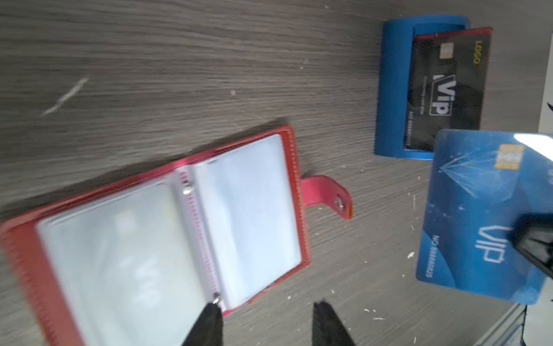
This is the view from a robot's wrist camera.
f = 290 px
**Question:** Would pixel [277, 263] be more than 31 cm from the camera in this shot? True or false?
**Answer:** false

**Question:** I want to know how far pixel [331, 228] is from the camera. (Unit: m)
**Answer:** In camera coordinates, pixel [331, 228] has a depth of 0.240 m.

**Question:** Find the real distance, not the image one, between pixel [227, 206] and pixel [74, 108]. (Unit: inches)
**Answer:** The distance of pixel [227, 206] from pixel [74, 108] is about 3.5 in.

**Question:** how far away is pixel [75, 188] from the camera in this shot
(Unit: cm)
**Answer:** Relative to the camera, pixel [75, 188] sits at a depth of 12.8 cm.

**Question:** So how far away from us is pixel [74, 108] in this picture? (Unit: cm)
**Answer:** Relative to the camera, pixel [74, 108] sits at a depth of 12.2 cm.

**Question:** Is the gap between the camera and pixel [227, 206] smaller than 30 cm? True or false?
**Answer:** true

